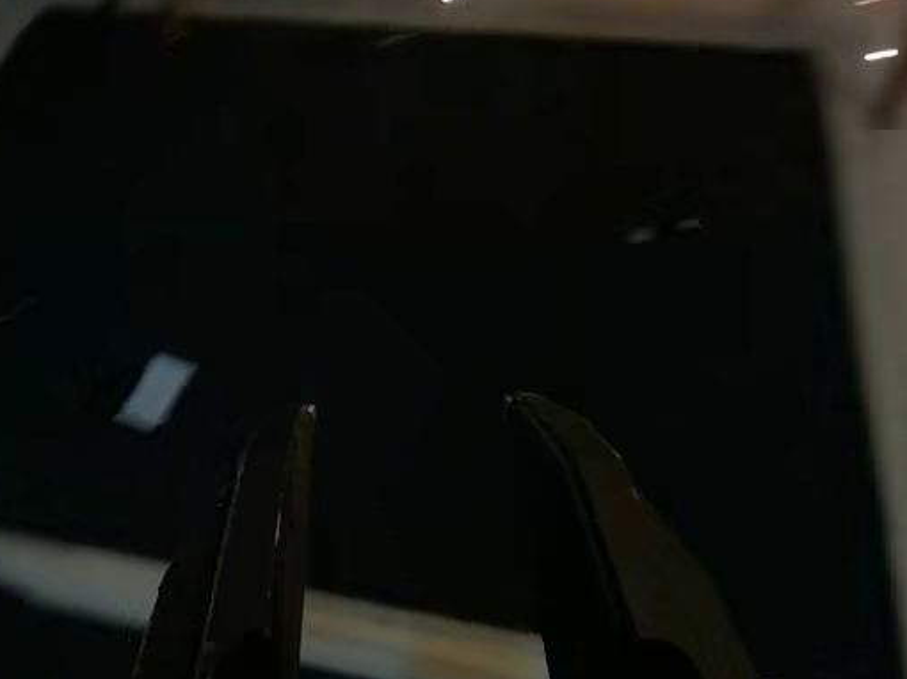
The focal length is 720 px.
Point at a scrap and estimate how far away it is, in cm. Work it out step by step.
Position in the image: (155, 391)
Edge pixels: (135, 428), (177, 358)
Apparent span = √((177 - 135)² + (428 - 358)²) = 82 px
True span ≈ 9.5 cm
Depth = focal length × true span / apparent span = 720 × 9.5 / 82 = 83.4 cm
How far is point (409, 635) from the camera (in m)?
0.689
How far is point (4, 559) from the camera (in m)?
0.778
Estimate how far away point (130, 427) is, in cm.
82.9
